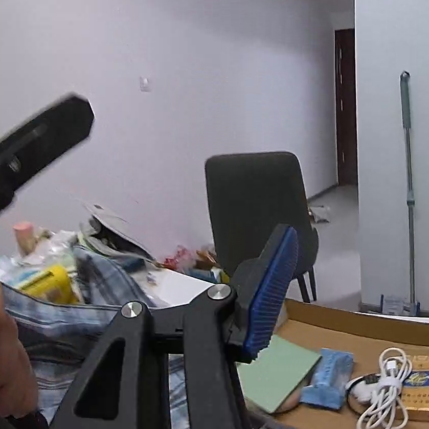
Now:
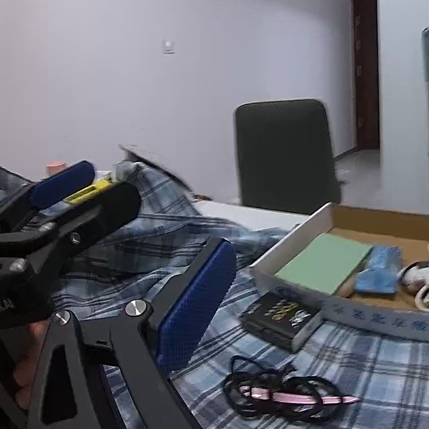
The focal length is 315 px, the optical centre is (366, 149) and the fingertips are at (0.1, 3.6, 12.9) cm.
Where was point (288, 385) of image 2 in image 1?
out of view
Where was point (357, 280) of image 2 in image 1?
[302, 394]
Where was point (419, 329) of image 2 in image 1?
out of view
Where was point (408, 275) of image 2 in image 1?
[356, 389]
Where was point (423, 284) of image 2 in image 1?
[368, 404]
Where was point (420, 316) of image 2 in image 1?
out of view
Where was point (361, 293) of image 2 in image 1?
[307, 404]
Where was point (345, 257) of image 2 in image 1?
[292, 368]
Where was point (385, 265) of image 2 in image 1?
[330, 382]
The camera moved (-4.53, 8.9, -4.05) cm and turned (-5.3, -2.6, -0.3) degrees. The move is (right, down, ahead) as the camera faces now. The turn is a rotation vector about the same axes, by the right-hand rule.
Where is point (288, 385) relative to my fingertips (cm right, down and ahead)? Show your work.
In image 1: out of view, so can't triangulate
Depth: about 18.1 cm
Right of the camera: about -5.8 cm
Down from the camera: about 17.6 cm
From the fingertips = (right, down, depth) - fingertips = (-5.8, 17.6, 18.1) - (0.1, 3.6, 12.9) = (-5.9, 14.0, 5.2) cm
Between the fingers? no
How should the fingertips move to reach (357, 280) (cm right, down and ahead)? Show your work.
In image 1: (302, 394)
Lens distortion: too large to triangulate
Depth: about 31.0 cm
Right of the camera: about -0.9 cm
Down from the camera: about 13.7 cm
From the fingertips = (right, down, depth) - fingertips = (-0.9, 13.7, 31.0) - (0.1, 3.6, 12.9) = (-1.0, 10.1, 18.1) cm
Between the fingers? no
